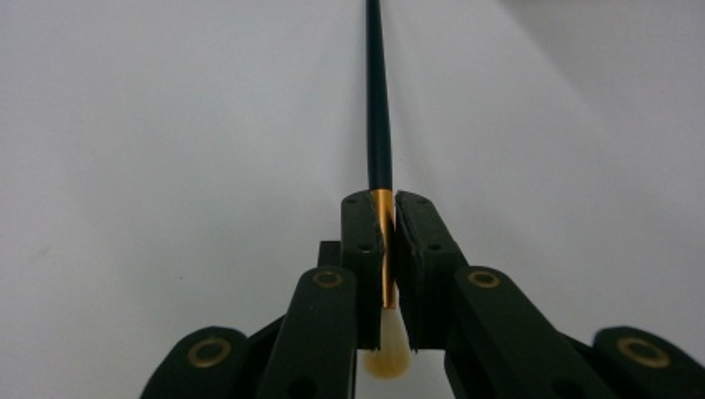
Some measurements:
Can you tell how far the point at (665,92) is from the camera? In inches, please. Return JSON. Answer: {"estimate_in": 5.9}
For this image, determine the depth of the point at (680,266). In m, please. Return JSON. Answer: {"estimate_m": 0.136}
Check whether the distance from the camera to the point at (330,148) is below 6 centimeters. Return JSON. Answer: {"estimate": false}
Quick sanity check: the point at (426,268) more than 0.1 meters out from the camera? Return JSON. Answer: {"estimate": false}
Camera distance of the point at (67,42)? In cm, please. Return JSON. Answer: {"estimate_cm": 15.3}
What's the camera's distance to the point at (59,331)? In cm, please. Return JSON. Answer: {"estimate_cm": 12.9}
